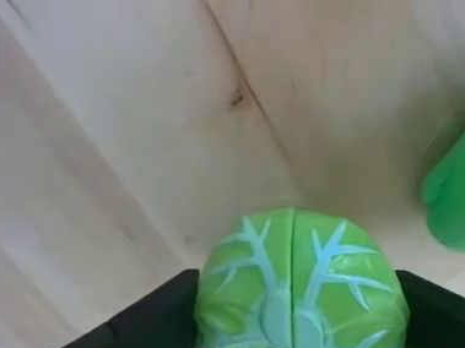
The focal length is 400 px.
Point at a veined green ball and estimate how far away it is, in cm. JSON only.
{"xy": [303, 308], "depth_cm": 7.9}
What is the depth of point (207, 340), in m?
0.086
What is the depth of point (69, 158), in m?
0.110
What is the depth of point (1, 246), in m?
0.118
